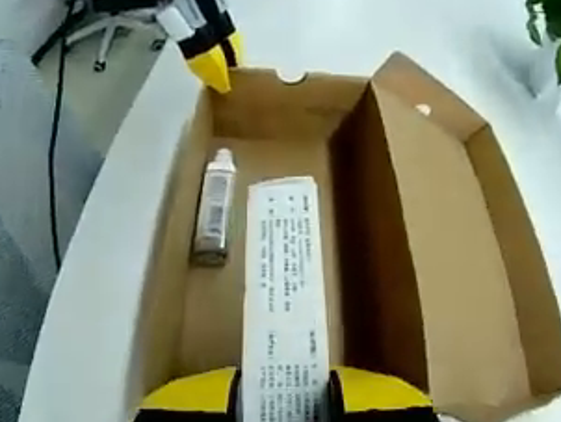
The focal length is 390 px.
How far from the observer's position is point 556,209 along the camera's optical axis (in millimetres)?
395

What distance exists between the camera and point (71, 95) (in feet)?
5.28

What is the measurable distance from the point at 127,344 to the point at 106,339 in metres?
0.02

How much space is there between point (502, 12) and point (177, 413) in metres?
1.08

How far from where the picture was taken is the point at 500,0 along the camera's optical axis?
856 millimetres

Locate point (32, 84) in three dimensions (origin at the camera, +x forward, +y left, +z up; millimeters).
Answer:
(292, 227, 113)

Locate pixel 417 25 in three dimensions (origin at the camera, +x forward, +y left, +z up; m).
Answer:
(0.645, -0.256, 0.348)

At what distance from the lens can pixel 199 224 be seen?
0.31 metres

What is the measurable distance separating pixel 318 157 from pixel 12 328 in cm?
34.4

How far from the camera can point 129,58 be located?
70.74 inches

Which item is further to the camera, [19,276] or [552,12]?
[552,12]

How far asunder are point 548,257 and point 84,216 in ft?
1.57

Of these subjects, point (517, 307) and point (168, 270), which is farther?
point (517, 307)

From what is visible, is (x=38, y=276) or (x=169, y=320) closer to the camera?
(x=169, y=320)

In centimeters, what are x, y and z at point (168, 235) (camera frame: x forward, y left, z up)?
(24.0, 7.1, -1.5)

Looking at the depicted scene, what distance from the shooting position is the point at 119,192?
1.164ft

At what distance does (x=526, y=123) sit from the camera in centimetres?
49.3

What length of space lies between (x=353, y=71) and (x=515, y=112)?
260 millimetres

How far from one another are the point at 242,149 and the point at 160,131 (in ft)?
0.32

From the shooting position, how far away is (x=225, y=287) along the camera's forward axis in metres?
0.31

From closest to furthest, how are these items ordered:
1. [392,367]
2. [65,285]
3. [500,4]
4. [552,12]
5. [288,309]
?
[288,309], [392,367], [65,285], [552,12], [500,4]

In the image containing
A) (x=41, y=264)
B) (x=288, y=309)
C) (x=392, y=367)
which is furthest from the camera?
(x=41, y=264)

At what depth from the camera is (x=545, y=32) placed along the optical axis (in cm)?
47.3
